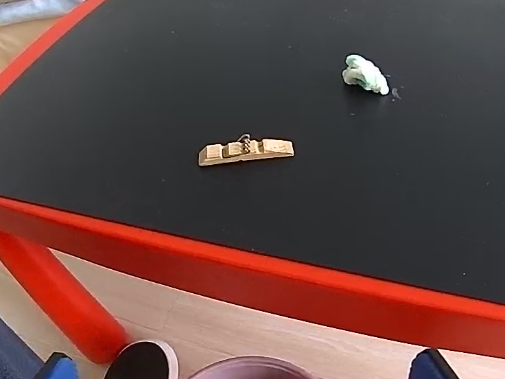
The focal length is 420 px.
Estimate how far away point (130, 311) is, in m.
0.746
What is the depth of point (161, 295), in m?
0.758
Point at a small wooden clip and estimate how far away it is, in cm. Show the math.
Position in the image: (243, 150)
Opposite edges: (200, 153), (292, 143)
Apparent span = sqrt((292 - 200)^2 + (153 - 143)^2) = 93 px
Real span: about 5.7 cm
Distance from the camera = focal length * real span / apparent span = 420 * 5.7 / 93 = 25.7 cm
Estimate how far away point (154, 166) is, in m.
0.270
